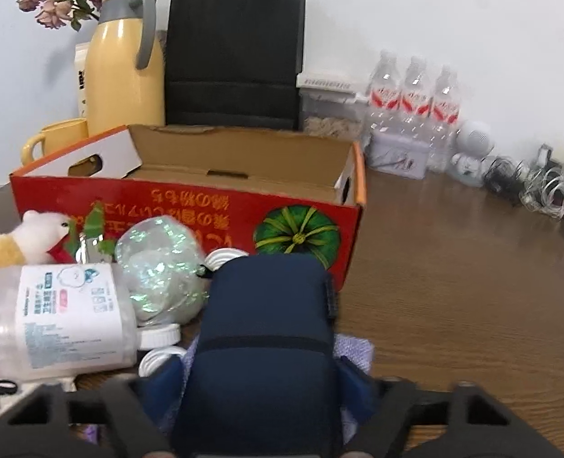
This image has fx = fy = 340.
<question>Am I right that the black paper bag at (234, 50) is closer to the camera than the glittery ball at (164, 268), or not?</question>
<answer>no</answer>
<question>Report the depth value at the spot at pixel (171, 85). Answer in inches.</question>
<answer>roughly 23.3 inches</answer>
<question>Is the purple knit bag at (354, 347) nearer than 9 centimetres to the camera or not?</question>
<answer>no</answer>
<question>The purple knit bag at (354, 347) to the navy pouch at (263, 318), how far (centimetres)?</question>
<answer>roughly 6.0 centimetres</answer>
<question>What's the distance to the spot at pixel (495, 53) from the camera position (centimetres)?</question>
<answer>roughly 54.4 centimetres</answer>
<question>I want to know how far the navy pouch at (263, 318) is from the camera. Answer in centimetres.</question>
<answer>roughly 15.3 centimetres</answer>
